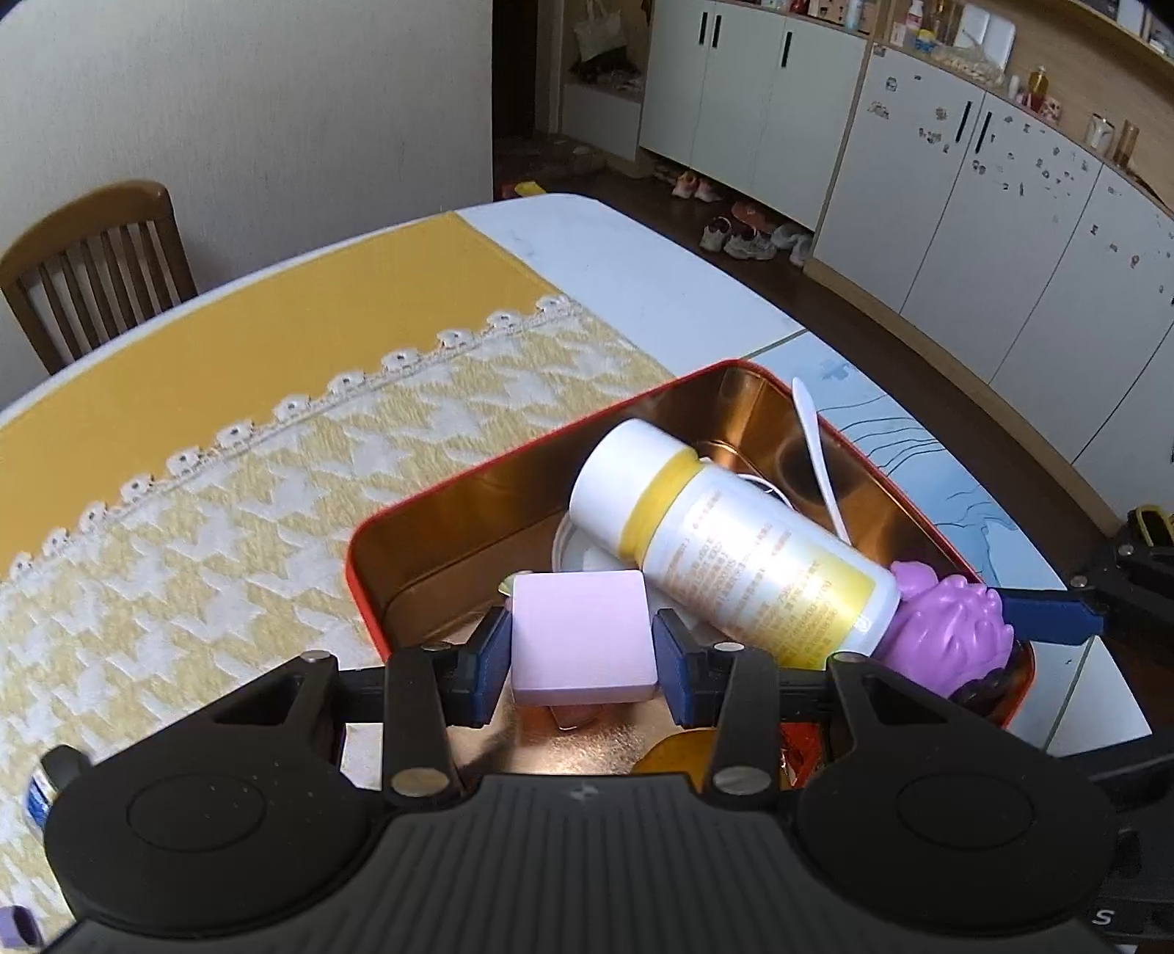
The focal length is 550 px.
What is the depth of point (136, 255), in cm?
63.3
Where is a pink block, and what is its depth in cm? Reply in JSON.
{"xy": [580, 627], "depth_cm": 14.7}
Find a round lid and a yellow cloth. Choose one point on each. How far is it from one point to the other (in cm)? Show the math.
Round lid: pixel (633, 452), depth ≈ 17.3 cm
Yellow cloth: pixel (328, 316), depth ≈ 32.5 cm
Gap across the image ≈ 21.2 cm
Depth gap = 32.5 − 17.3 = 15.2 cm
Straight-line distance = √(gap across the image² + depth gap²) = √(21.2² + 15.2²) = 26.1 cm
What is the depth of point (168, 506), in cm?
22.9
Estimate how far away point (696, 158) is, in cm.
198.3
